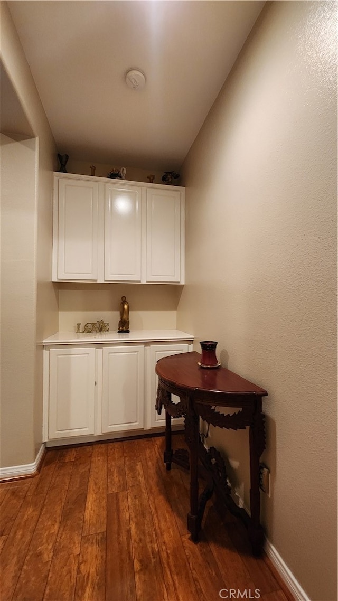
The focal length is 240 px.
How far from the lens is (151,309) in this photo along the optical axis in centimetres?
274

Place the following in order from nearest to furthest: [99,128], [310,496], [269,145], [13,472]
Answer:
[310,496] < [269,145] < [13,472] < [99,128]

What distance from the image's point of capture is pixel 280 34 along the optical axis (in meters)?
1.08

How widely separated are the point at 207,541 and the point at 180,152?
115 inches

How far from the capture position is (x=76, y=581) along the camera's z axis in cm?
101

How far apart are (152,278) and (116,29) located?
169cm

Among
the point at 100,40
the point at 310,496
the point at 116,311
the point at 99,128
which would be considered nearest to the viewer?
the point at 310,496

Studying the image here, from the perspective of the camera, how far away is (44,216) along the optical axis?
6.24 feet

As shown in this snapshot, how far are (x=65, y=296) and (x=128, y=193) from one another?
4.03 feet

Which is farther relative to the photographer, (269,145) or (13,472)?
(13,472)

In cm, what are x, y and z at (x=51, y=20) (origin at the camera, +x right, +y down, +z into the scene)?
(-62, -147, 126)

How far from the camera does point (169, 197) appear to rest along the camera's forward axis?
8.11ft

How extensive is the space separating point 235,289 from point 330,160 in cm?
77

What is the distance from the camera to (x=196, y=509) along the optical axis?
3.97ft

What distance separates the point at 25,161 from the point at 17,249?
612 millimetres

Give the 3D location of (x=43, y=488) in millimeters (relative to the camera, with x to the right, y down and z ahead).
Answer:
(-812, 1219, 1550)

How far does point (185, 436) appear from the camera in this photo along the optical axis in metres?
1.22

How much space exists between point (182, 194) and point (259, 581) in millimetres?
2738

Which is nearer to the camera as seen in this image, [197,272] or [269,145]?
[269,145]

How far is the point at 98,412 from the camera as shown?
2.02 metres

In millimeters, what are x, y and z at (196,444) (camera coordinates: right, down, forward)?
(136, 719, 1195)

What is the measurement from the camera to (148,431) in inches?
86.1

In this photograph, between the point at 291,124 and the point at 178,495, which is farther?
the point at 178,495
